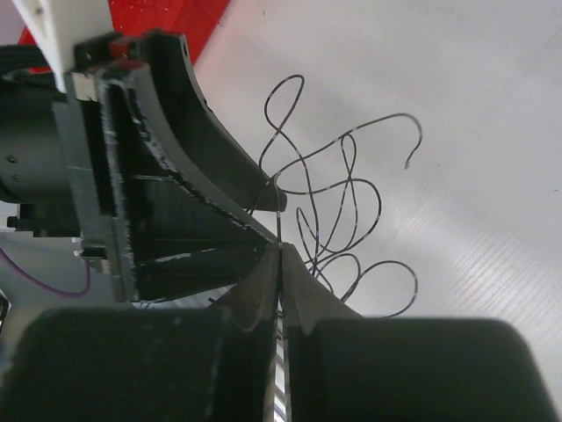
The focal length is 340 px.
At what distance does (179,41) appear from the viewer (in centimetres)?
17.8

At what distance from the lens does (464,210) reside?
0.33 meters

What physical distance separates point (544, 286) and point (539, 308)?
20 mm

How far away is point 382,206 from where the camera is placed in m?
0.36

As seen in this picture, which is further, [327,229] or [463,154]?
[327,229]

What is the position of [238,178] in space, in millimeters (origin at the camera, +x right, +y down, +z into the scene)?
(-28, -24, 220)

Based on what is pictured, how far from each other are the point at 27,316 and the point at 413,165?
70.0cm

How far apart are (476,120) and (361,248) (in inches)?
6.67

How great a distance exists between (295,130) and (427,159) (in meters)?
0.15

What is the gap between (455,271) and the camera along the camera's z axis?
330 millimetres

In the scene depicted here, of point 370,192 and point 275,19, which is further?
point 275,19

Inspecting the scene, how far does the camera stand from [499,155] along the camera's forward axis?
0.32m

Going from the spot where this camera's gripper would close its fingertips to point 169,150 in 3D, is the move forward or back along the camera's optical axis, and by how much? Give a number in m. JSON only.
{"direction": "back", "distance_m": 0.024}

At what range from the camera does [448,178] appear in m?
0.34

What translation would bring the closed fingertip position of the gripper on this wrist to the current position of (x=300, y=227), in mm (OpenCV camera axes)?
(23, -4, 250)

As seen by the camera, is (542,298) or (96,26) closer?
(96,26)

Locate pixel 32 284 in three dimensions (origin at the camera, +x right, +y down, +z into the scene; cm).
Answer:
(-45.6, 12.6, 62.1)

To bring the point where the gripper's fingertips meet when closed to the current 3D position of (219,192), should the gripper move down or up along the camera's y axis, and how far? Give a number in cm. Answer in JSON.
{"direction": "up", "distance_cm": 2.7}

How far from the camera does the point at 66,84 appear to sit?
117mm

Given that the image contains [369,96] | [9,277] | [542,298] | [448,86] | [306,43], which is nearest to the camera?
[542,298]

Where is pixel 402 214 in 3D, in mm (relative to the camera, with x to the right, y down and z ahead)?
(125, -1, 353)

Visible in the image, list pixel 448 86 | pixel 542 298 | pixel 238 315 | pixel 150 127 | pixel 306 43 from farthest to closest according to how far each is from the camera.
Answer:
pixel 306 43, pixel 448 86, pixel 542 298, pixel 150 127, pixel 238 315

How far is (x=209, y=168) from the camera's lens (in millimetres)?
213

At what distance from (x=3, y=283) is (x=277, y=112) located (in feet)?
2.10

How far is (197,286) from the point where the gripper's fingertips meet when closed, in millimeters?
44

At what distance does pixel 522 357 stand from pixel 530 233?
0.34 m

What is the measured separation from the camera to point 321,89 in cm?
40.0
